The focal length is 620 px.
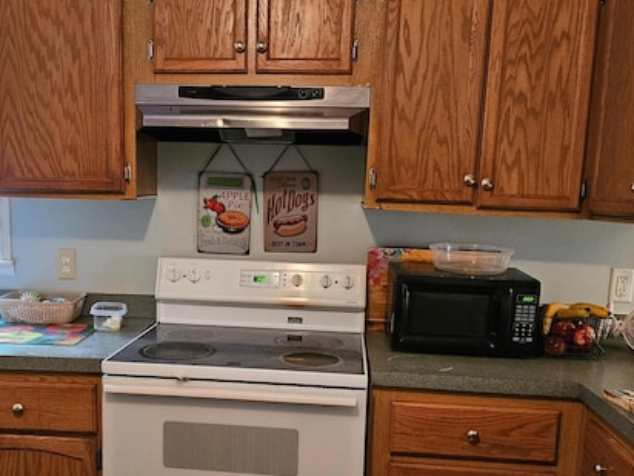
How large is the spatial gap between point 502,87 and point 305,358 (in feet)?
3.49

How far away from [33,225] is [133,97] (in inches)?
30.1

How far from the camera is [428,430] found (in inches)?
72.1

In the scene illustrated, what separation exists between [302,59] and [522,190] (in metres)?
0.83

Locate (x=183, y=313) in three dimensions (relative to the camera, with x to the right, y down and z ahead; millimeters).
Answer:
(-503, 284, 2309)

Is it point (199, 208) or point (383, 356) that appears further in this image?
point (199, 208)

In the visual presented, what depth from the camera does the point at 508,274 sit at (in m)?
2.15

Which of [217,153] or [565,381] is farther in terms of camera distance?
[217,153]

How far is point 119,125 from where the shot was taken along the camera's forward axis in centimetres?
210

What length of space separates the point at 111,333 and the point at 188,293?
317mm

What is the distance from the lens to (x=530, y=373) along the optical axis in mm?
1876

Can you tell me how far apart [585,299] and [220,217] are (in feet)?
4.64

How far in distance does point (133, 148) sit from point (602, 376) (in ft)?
5.35

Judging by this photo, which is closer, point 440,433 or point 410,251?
point 440,433

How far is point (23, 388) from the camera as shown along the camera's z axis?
1829 mm

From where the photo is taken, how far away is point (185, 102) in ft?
6.61

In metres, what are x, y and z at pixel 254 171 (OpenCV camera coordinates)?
(-0.25, -0.26, 2.44)

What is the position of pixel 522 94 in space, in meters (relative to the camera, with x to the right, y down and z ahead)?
(0.64, -0.45, 2.10)

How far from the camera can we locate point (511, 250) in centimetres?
238

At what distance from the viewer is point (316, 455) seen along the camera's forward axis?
1.78 metres

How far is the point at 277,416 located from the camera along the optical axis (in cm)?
177
